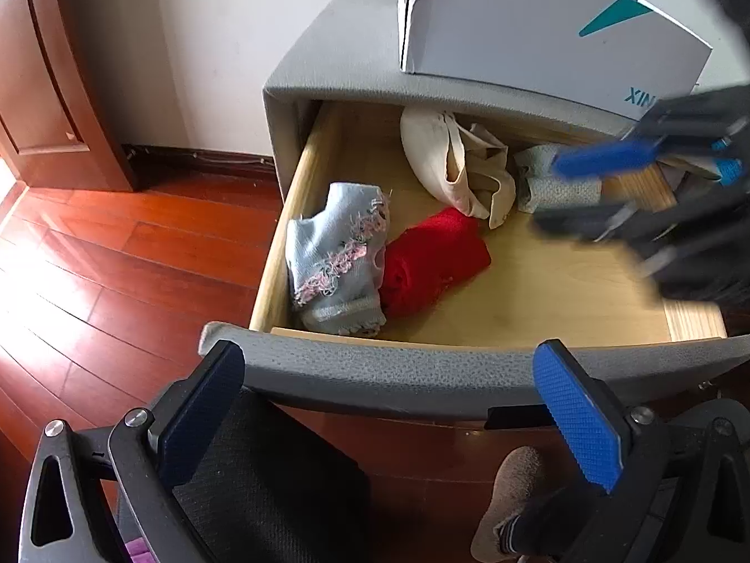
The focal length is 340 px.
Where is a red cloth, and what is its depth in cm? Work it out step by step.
Position in the image: (439, 253)
Edge pixels: (410, 228), (444, 290)
Apparent span = √((444 - 410)² + (290 - 228)²) = 71 px
Real span ≈ 5.4 cm
Distance from the camera = focal length × real span / apparent span = 340 × 5.4 / 71 = 25.9 cm
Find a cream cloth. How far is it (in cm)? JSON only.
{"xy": [460, 167], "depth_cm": 27.2}
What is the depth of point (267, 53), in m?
0.631
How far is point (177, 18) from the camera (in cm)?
54.5
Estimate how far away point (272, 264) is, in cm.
20.9
